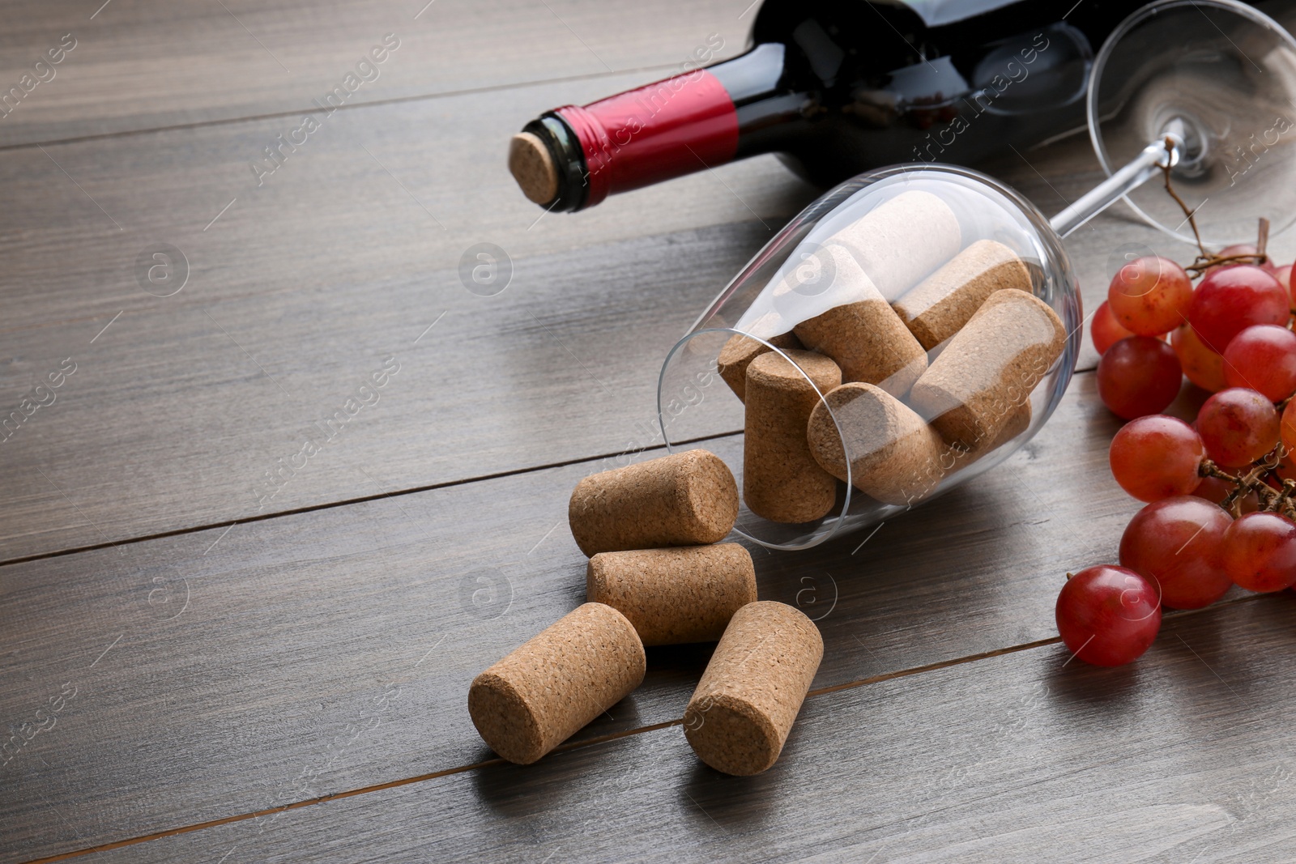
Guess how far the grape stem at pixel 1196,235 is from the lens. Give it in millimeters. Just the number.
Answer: 413
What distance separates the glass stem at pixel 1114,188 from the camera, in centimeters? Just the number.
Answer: 43.8
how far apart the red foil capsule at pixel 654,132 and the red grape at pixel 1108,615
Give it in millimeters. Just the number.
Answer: 182
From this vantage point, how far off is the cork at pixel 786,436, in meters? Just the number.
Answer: 0.342
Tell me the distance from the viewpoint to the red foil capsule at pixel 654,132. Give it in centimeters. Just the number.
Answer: 42.4
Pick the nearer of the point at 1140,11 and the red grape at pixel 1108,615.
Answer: red grape at pixel 1108,615
